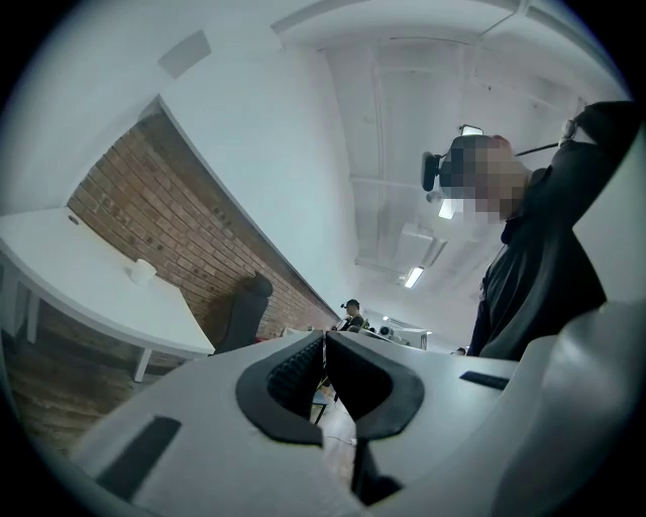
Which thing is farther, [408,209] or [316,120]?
[408,209]

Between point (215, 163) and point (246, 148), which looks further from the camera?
point (246, 148)

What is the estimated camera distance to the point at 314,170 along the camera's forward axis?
4.923ft

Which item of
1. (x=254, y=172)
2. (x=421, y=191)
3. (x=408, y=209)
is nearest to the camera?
(x=254, y=172)

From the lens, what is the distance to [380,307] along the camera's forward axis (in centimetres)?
504.2

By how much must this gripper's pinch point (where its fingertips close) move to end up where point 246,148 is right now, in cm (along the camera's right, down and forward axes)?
(-50.1, -74.1, 69.6)

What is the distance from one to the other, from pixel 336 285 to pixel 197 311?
2.57 metres

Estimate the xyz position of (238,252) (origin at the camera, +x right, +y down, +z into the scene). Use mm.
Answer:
(-691, -20, 1155)

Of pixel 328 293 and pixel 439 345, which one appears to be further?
pixel 439 345

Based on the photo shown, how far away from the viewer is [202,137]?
0.56 m

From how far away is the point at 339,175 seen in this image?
79.11 inches

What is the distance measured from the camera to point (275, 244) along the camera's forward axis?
131.0cm

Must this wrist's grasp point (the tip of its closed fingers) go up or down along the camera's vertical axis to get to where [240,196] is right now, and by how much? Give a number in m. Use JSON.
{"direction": "up", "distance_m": 0.441}

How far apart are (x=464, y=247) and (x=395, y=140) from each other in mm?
2368

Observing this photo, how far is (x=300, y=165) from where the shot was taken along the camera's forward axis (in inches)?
50.99

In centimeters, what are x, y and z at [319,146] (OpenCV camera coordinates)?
(-4.1, -117.2, 144.4)

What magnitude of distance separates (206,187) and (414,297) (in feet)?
18.55

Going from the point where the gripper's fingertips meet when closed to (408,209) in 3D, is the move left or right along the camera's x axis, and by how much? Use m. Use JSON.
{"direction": "right", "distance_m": 1.447}

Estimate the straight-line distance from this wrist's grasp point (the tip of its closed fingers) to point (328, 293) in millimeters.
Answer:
2846

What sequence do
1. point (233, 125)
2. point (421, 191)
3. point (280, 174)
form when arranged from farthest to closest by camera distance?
point (421, 191) > point (280, 174) > point (233, 125)

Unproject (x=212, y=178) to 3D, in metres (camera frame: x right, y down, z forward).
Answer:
(-0.724, -0.505, 0.806)

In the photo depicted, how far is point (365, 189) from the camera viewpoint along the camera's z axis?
2.44m

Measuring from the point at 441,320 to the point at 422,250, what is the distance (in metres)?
4.19

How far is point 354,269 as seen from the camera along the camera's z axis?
4.27 meters

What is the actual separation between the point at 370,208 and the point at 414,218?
81.5 centimetres

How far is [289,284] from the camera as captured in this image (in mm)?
1902

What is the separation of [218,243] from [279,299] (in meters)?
1.04
